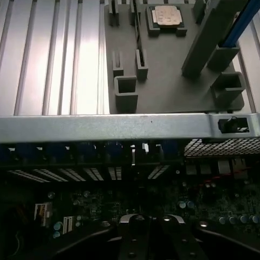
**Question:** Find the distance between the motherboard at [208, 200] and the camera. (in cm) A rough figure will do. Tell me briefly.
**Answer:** The z-distance from the camera to the motherboard at [208, 200] is 26 centimetres.

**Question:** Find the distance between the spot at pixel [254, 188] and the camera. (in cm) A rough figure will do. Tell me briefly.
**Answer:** The z-distance from the camera to the spot at pixel [254, 188] is 26 centimetres.

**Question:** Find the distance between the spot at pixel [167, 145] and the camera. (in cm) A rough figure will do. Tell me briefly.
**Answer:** The z-distance from the camera to the spot at pixel [167, 145] is 15 centimetres.

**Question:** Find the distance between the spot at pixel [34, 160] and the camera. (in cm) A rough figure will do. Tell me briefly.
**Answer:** The z-distance from the camera to the spot at pixel [34, 160] is 16 centimetres.

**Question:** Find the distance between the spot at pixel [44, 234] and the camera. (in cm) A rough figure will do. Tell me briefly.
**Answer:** The z-distance from the camera to the spot at pixel [44, 234] is 24 centimetres.

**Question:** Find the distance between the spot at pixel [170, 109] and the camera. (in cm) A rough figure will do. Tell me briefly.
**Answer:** The z-distance from the camera to the spot at pixel [170, 109] is 32 centimetres.

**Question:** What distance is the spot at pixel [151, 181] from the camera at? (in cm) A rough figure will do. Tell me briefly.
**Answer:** The distance between the lens and the spot at pixel [151, 181] is 26 centimetres.

